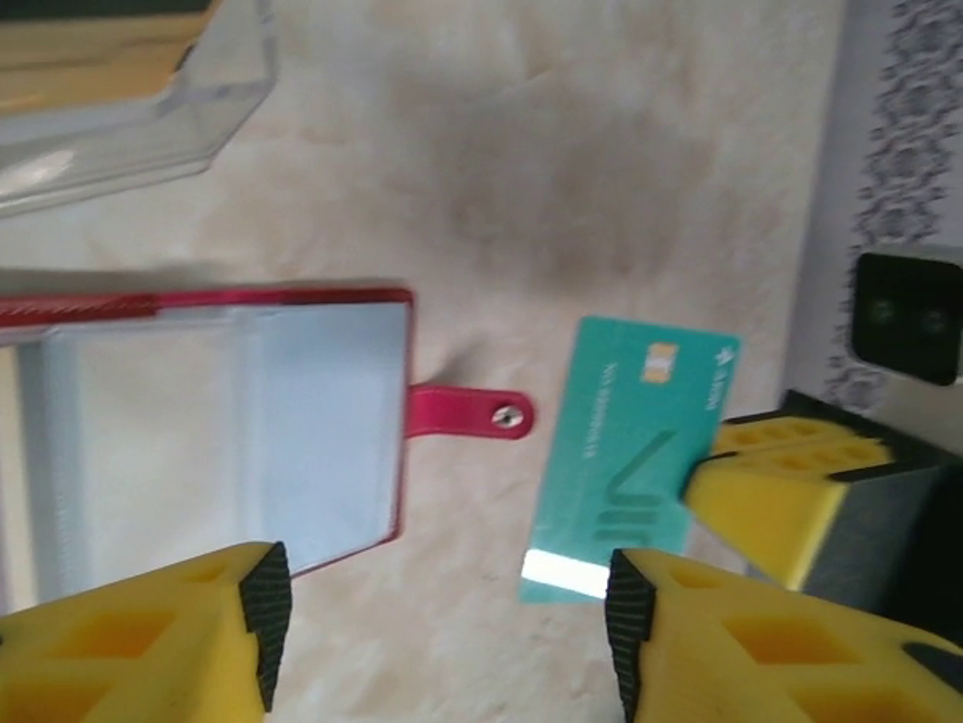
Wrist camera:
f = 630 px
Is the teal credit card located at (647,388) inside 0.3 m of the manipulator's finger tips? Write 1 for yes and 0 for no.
1

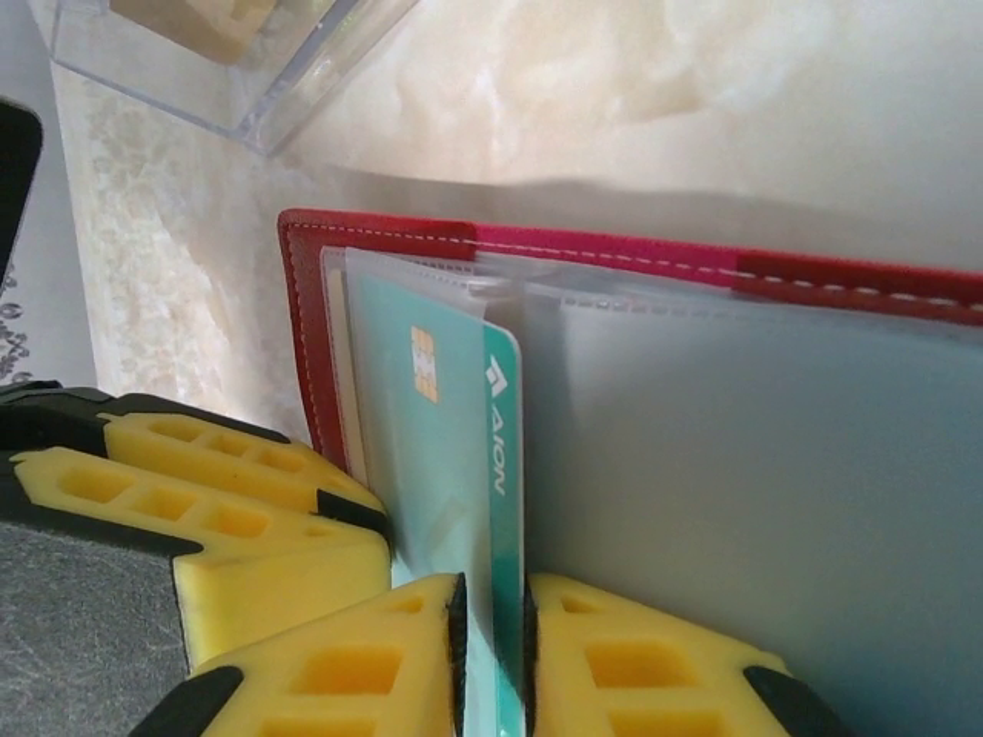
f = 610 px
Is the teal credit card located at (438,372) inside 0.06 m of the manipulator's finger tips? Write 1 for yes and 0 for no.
1

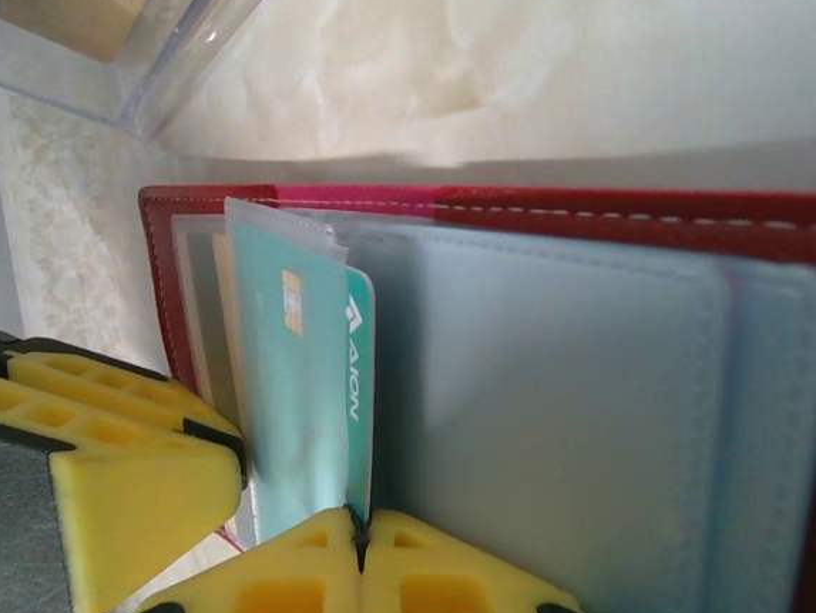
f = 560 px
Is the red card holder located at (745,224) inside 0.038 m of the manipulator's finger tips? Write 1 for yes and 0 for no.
0

